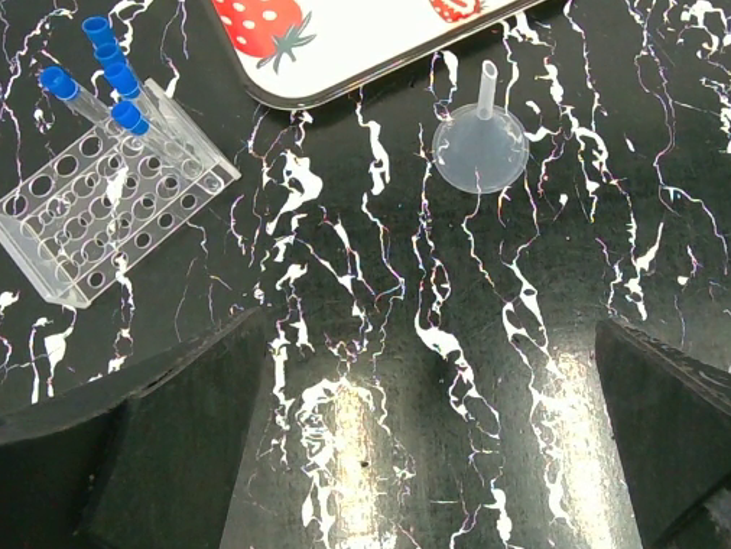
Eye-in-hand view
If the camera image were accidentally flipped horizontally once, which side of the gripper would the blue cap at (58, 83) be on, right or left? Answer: right
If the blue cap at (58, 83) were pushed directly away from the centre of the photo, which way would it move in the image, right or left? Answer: left
